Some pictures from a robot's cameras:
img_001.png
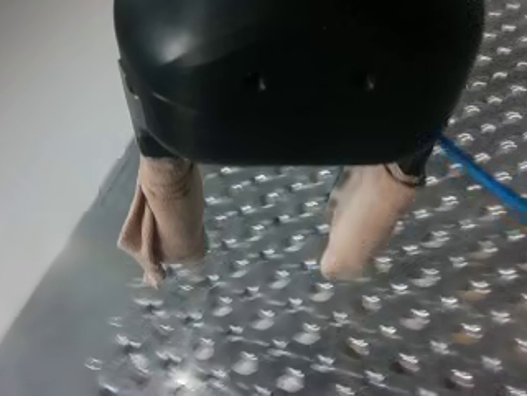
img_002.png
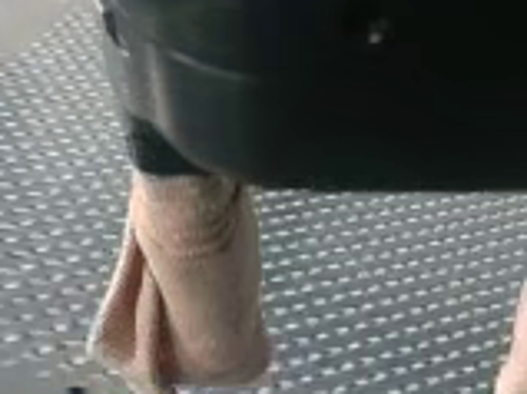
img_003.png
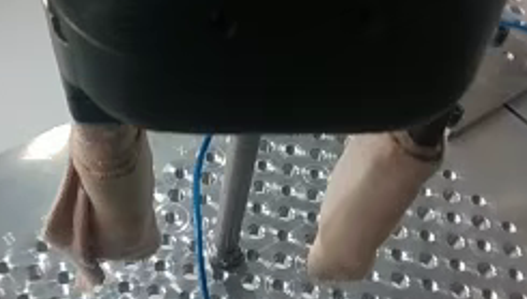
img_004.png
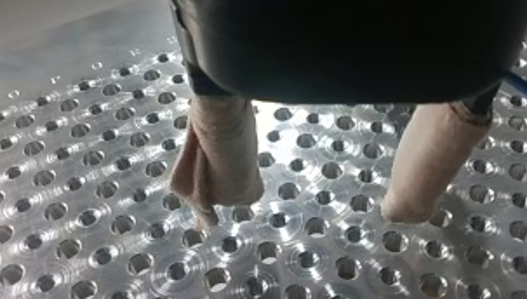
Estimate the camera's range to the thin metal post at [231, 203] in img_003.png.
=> Around 27.1 centimetres.
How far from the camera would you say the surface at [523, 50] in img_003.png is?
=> I'd estimate 43.1 centimetres.
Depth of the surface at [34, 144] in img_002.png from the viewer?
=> The camera is 72.6 centimetres from the surface at [34, 144] in img_002.png.
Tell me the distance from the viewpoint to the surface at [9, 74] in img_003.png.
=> That's 36.6 centimetres.
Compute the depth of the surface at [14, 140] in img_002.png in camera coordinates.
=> Roughly 72.5 centimetres.
